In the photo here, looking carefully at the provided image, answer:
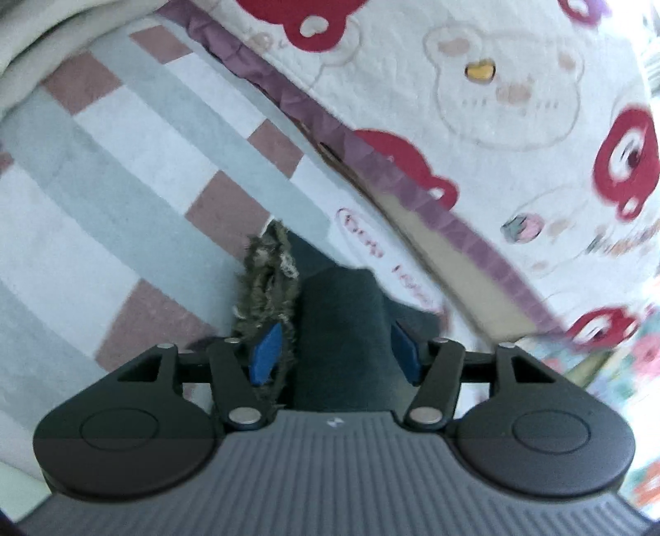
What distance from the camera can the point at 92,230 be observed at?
6.66 inches

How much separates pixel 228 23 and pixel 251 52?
0.173 feet

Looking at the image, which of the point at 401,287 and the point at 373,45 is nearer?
the point at 373,45

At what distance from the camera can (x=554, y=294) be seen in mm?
519

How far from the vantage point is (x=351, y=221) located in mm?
424

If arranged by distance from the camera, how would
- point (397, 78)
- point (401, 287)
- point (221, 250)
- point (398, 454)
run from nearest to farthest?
point (398, 454)
point (221, 250)
point (397, 78)
point (401, 287)

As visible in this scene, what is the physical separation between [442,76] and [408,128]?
0.083 m

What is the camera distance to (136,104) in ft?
0.719

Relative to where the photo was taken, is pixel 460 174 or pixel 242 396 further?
pixel 460 174

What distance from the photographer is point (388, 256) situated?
468 millimetres

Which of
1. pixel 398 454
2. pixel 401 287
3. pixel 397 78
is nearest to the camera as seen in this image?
pixel 398 454

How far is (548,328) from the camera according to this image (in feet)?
1.950

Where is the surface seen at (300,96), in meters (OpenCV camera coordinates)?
(-0.043, -0.213, 0.359)

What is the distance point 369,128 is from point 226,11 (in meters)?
0.247

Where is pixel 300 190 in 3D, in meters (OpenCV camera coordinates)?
(-0.039, -0.085, 0.363)

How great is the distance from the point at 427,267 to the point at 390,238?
0.103 metres

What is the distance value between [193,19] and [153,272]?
0.325m

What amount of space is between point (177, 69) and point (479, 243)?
1.646ft

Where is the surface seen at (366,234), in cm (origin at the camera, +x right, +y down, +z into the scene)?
(4.8, -3.8, 44.2)

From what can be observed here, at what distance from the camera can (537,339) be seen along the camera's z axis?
0.643m

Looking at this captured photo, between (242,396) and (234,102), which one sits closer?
(242,396)

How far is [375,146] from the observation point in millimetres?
392

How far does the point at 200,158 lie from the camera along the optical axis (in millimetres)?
265
